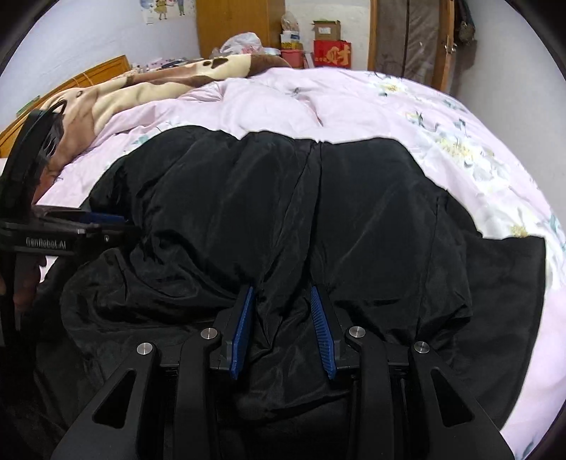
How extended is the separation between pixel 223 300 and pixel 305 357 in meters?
0.057

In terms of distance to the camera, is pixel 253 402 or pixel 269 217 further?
pixel 269 217

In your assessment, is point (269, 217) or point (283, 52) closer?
point (269, 217)

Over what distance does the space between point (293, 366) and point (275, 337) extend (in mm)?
19

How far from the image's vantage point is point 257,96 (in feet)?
1.350

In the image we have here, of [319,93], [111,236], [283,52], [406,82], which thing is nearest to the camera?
[111,236]

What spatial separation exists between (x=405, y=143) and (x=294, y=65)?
2.164 metres

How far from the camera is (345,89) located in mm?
520

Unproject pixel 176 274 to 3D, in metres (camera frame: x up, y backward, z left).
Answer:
(-0.023, -0.123, 0.065)

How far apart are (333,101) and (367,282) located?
42.9cm

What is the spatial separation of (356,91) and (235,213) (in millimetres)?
631

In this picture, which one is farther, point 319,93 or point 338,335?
point 319,93

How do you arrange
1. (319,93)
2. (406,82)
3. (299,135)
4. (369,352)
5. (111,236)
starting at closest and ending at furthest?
1. (369,352)
2. (111,236)
3. (299,135)
4. (319,93)
5. (406,82)

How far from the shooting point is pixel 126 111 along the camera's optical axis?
481 millimetres

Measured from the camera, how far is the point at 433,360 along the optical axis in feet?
0.179

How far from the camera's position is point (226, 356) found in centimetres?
6.6

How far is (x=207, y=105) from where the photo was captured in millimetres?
479

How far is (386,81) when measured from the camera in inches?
24.89

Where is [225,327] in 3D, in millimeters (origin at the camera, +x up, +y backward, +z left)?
(-36, -79, 22)

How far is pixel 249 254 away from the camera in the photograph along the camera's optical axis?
12.2cm

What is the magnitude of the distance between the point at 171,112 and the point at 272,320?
0.579m

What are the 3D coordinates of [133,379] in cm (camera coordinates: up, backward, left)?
(-4.9, -5.0, 5.1)

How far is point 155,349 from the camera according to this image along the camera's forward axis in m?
0.063
